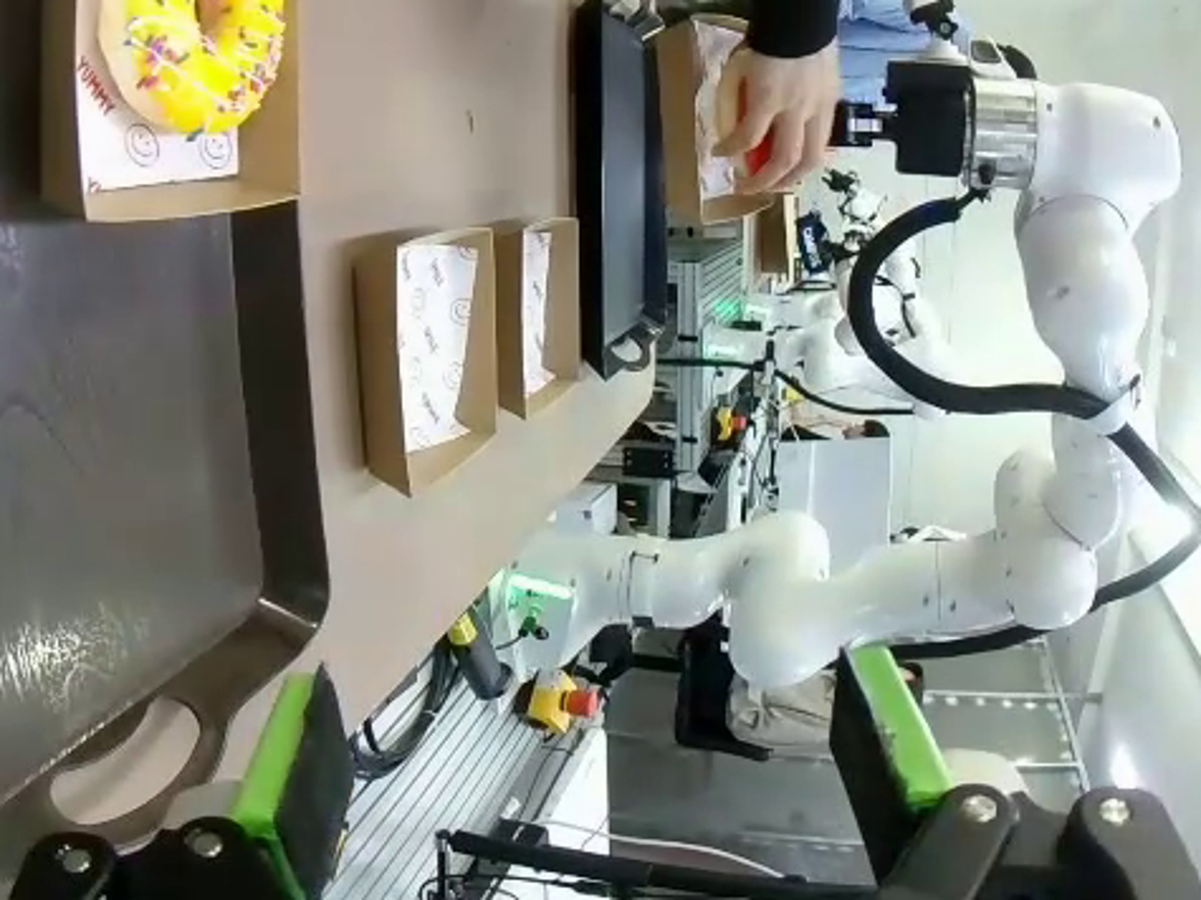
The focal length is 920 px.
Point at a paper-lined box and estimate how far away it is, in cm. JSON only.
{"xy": [426, 289], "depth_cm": 57.3}
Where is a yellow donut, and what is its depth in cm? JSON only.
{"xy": [168, 69], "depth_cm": 28.3}
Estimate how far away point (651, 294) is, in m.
1.117
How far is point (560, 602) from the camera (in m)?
1.112
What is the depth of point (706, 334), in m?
2.768
